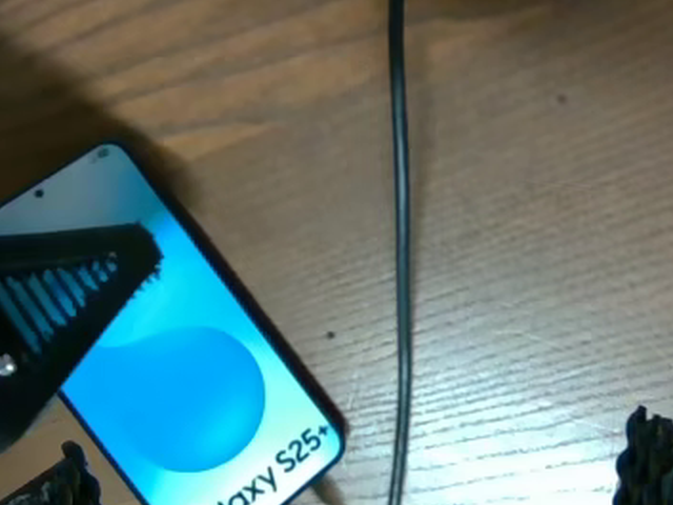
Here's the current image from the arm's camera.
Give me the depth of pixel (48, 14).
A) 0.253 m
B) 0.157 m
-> A) 0.253 m
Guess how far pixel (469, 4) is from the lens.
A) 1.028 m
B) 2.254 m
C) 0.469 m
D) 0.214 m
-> D) 0.214 m
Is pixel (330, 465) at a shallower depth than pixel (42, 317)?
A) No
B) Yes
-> A) No
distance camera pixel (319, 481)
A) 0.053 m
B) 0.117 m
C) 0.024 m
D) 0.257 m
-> D) 0.257 m
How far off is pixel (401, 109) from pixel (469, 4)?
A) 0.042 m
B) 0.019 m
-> A) 0.042 m
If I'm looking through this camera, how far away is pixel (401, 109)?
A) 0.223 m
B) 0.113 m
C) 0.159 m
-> A) 0.223 m
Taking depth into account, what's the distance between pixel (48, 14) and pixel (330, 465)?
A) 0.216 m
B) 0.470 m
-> A) 0.216 m
